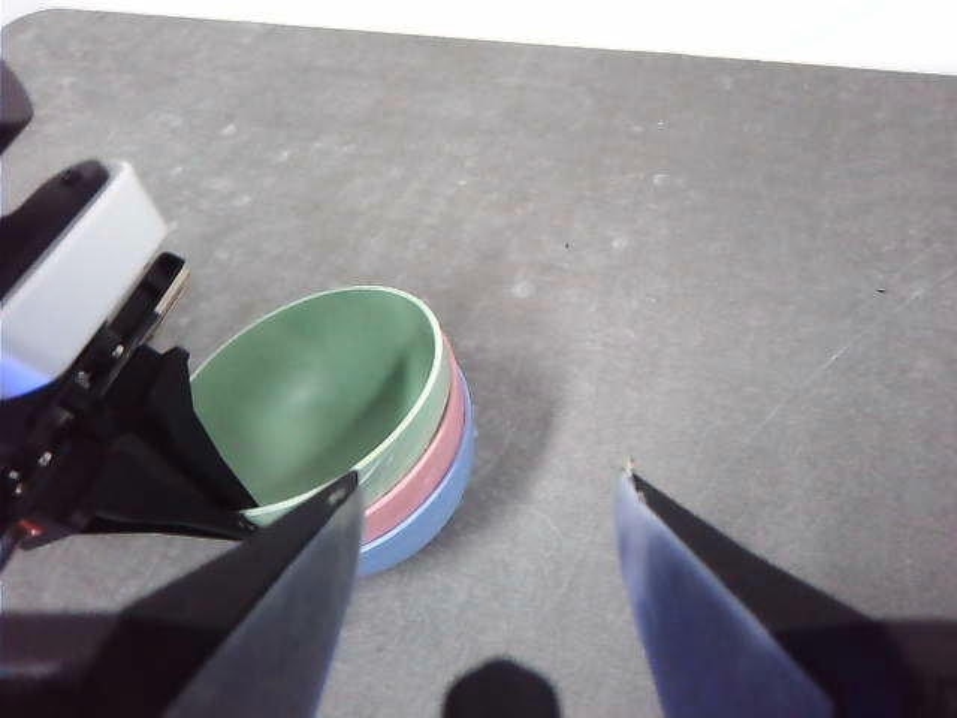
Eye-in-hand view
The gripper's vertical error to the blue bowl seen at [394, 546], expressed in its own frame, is 12 cm down.
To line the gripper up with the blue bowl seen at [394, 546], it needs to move 4 cm to the left.
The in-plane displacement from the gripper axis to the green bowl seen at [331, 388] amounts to 9 cm to the left and 8 cm down.
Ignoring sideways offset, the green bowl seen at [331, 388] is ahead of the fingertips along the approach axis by 24 cm.
